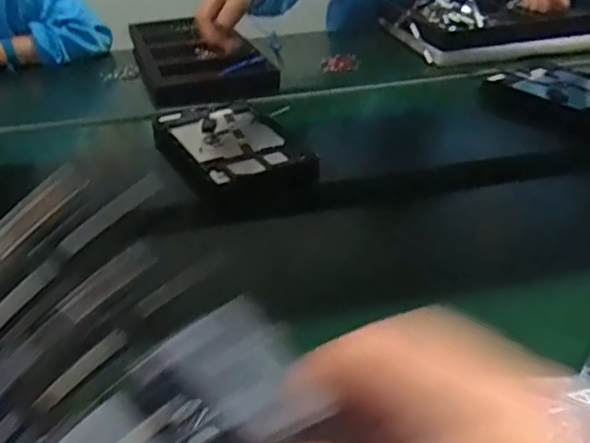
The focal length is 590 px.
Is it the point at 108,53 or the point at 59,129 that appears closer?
the point at 59,129

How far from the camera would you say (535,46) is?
1.149 metres

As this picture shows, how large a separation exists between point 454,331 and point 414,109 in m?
1.355

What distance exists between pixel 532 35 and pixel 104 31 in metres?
0.844

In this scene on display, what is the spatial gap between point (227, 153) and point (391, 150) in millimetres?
766

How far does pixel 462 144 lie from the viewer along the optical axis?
1.403 m

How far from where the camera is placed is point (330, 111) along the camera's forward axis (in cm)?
131.7

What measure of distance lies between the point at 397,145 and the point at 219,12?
0.701 meters

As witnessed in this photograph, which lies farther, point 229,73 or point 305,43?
point 305,43

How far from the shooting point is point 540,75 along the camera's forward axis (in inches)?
39.92

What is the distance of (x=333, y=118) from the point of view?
1.331 metres

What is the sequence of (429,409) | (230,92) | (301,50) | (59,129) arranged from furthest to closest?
(301,50) > (230,92) > (59,129) > (429,409)

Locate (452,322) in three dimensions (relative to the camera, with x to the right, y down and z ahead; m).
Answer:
(0.037, 0.024, 0.143)

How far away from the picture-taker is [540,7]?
3.876ft

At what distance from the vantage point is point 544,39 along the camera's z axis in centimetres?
115.9

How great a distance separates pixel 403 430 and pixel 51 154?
94.7 cm

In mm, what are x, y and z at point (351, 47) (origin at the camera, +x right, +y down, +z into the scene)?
(134, -416, 1430)

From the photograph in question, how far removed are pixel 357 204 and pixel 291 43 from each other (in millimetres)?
848

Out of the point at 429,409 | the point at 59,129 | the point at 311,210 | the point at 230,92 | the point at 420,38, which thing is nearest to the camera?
the point at 429,409

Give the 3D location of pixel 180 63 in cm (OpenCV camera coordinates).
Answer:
(-20.4, -28.1, 104.7)

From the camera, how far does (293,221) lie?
2.489ft

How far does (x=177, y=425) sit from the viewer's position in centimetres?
14.7

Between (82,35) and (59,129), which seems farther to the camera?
(82,35)
